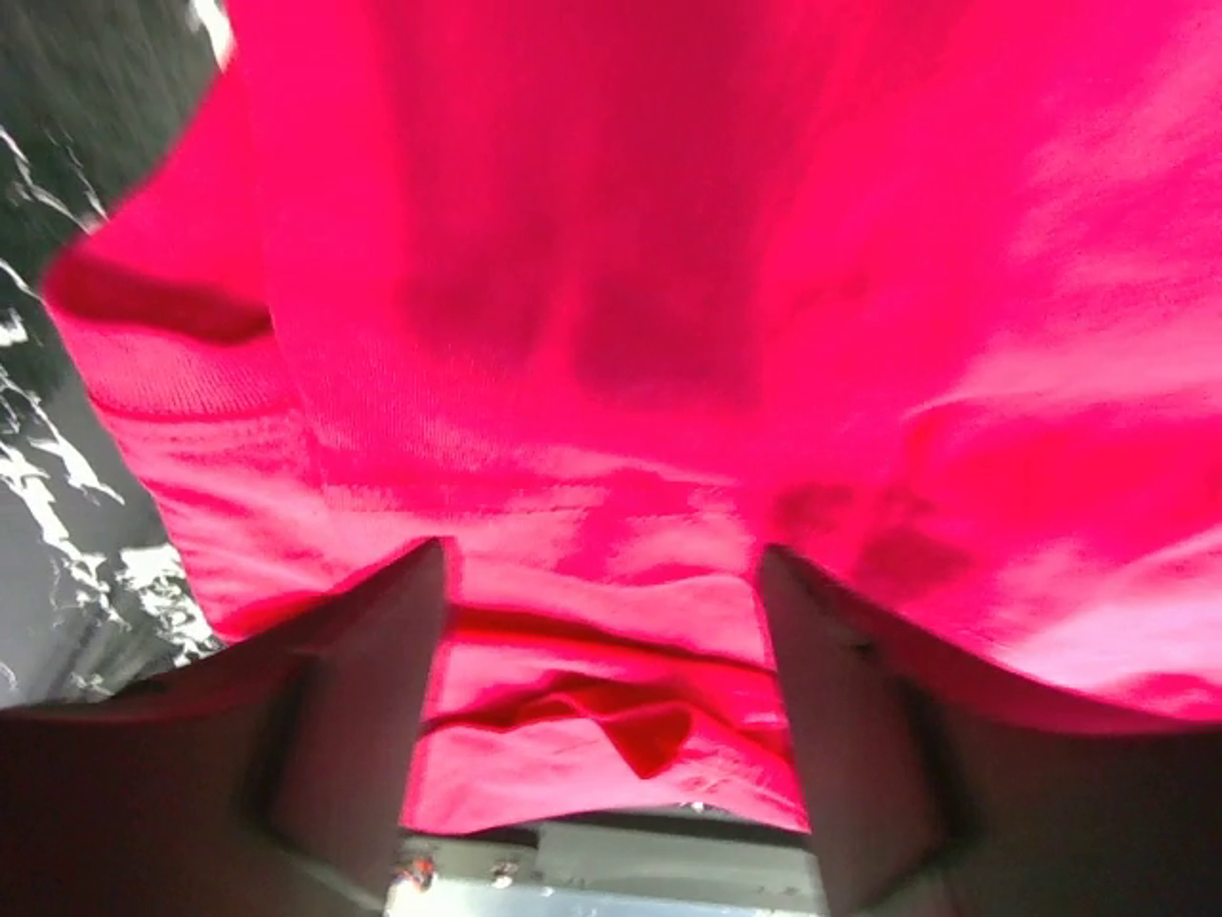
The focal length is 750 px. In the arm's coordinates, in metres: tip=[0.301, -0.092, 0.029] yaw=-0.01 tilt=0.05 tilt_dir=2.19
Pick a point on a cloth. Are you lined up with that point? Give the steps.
Cloth: at (608, 295)
Where the gripper would land: (606, 522)
Offset right in the image ≈ -0.001 m
Offset up in the image ≈ 0.055 m
Image right, in the arm's axes = (cos(yaw), sin(yaw)) = (cos(-0.01), sin(-0.01)) = (1.000, -0.010)
Image up, in the arm's axes = (-sin(yaw), cos(yaw)) = (0.010, 1.000)
Move = offset right × image right + offset up × image up = -0.001 × (1.000, -0.010) + 0.055 × (0.010, 1.000) = (0.000, 0.055) m
Goal = tip + move = (0.301, -0.092) + (0.000, 0.055) = (0.301, -0.037) m
Distance to move = √(0.000² + 0.055²) = 0.055 m
Lined up (within 0.02 m)? 0.055 ≥ 0.02, so no
